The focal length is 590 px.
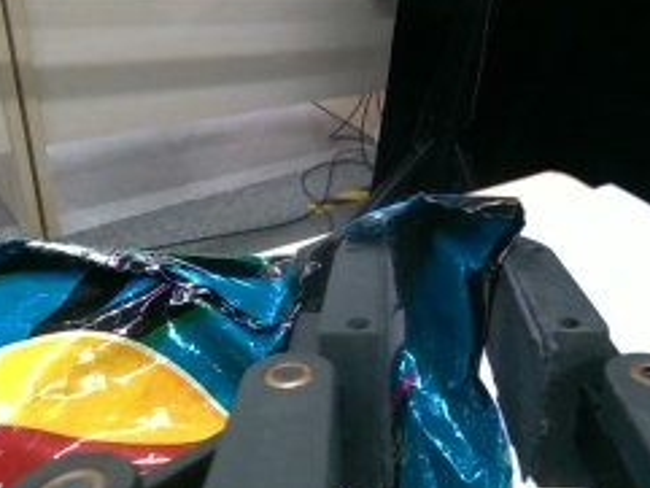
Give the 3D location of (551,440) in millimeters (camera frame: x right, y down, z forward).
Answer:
(32, 27, 79)

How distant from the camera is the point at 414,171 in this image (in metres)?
1.532

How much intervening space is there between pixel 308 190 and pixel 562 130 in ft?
2.467

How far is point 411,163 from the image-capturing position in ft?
4.985

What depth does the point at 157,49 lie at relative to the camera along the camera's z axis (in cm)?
140.1

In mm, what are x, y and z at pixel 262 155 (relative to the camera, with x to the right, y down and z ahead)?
(-190, -281, 1877)

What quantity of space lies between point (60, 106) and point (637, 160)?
1.298 meters

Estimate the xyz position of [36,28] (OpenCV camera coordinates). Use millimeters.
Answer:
(-564, -426, 1210)

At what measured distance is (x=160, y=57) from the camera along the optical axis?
4.647ft

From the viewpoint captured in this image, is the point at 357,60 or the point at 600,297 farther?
the point at 357,60

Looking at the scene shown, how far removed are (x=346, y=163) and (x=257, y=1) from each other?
24.75 inches

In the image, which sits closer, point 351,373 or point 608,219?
point 351,373

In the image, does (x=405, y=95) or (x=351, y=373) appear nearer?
(x=351, y=373)

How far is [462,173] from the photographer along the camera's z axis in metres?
1.522

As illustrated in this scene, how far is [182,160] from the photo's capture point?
170.0 cm

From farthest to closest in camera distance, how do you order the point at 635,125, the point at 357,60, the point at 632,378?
the point at 357,60, the point at 635,125, the point at 632,378

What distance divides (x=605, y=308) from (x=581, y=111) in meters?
1.117

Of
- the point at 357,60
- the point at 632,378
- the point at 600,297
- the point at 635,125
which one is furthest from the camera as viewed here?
the point at 357,60

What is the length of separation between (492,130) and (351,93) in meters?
0.545

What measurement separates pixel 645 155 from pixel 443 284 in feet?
4.501

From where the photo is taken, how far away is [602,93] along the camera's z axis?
51.78 inches

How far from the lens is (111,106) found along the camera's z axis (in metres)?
1.415

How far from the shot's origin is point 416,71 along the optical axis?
1.391m
